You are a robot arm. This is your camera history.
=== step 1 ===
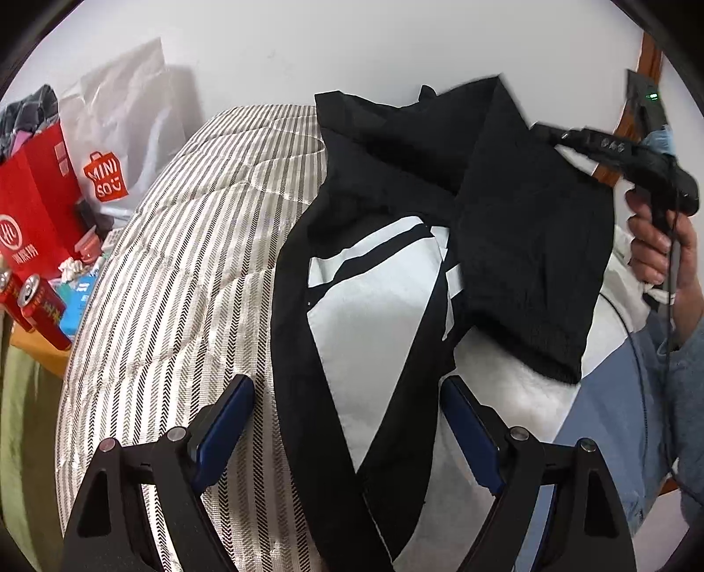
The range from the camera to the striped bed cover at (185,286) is 13.6 cm.
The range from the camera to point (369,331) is 10.4 cm.
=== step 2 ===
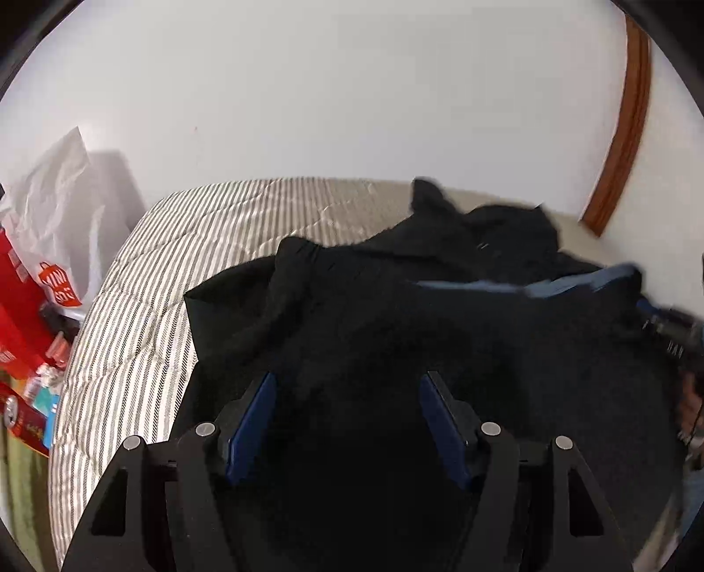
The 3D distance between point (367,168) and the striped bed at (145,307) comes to 33.9 cm.
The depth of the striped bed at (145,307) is 18.3 cm.
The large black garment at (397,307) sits 18.2 cm from the camera.
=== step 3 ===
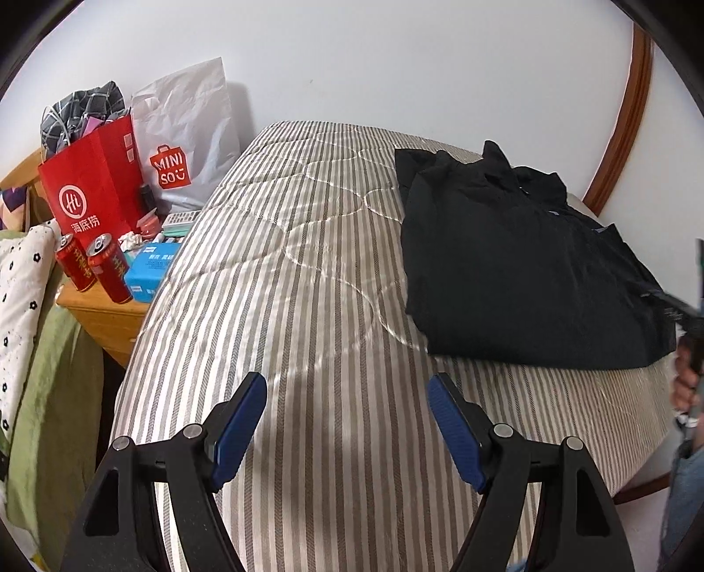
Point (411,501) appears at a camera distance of 11.1 cm.
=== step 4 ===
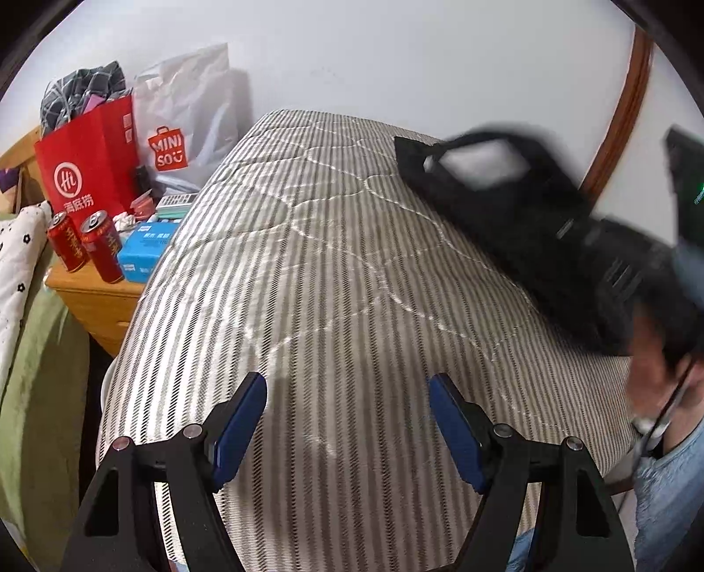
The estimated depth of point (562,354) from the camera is 18.7 cm.
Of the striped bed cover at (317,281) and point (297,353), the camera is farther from the striped bed cover at (317,281).
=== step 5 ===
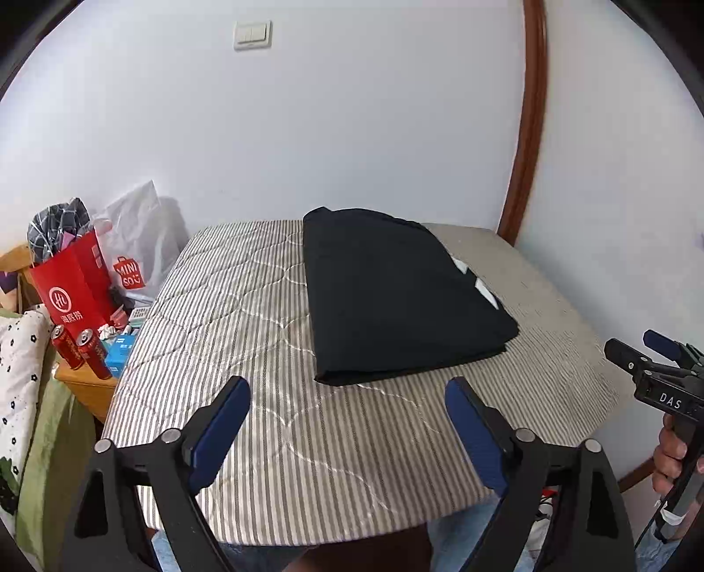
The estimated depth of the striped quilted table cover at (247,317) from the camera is 38.1 cm.
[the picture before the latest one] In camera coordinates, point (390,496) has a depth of 10.6 cm.
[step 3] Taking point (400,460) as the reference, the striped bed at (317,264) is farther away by 8.3 cm.
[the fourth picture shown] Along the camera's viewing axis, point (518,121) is 45.0 cm out.
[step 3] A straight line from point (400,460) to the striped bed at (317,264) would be 15.1 cm long.
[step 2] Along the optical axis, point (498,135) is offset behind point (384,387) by 18.8 cm.
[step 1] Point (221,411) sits 8.2 cm from the camera.
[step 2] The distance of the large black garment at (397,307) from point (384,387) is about 5.9 cm.
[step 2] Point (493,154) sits 36.0 cm from the camera.
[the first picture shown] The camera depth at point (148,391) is 9.8 cm.
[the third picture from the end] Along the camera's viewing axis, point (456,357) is 17.1 cm out.
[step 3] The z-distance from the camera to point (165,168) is 39.1 cm.
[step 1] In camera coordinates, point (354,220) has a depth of 16.8 cm.
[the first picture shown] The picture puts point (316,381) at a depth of 8.8 cm.
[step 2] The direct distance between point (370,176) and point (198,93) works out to 28.2 cm.
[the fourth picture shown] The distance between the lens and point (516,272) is 22.7 cm.
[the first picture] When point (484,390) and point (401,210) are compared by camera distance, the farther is point (401,210).
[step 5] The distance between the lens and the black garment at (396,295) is 37.1 cm.
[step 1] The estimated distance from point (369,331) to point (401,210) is 11.7 cm.
